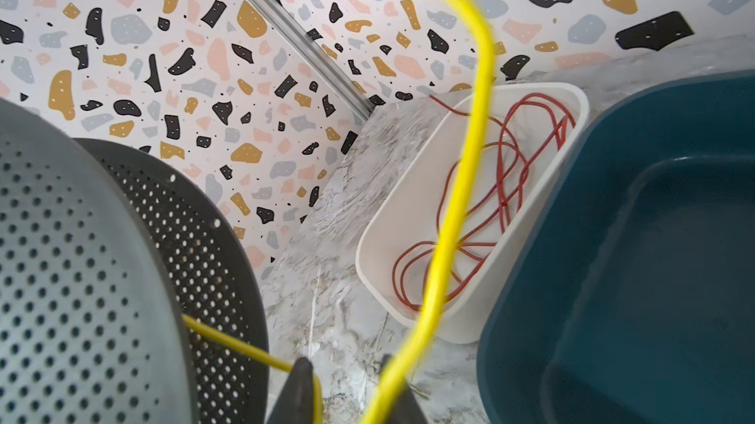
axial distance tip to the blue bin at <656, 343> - 7.8 centimeters.
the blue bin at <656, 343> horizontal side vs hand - Right.
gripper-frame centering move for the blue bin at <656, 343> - Right by 19.2 centimeters, down by 8.7 centimeters.
